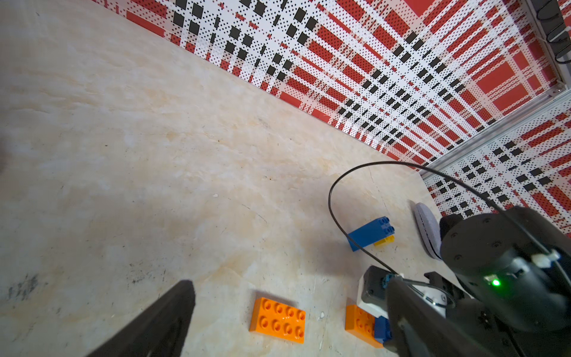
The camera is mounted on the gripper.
- What is the current distance between the fingertips and the lego near (278, 320)? (in cm)
- 17 cm
